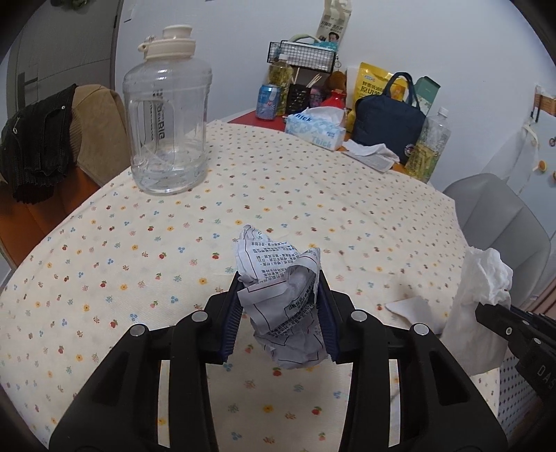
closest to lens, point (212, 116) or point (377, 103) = Point (377, 103).
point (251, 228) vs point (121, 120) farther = Point (121, 120).
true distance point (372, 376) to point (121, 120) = 57.7 centimetres.
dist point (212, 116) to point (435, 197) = 104.8 centimetres.
